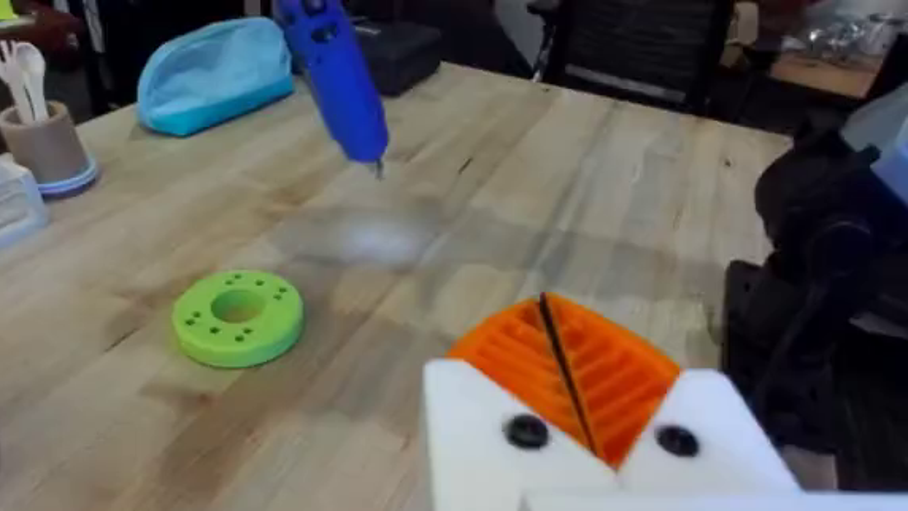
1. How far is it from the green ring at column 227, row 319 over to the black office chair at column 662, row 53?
About 157.0 centimeters
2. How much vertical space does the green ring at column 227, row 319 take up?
About 2.1 centimeters
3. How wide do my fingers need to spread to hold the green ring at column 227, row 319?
About 8.7 centimeters
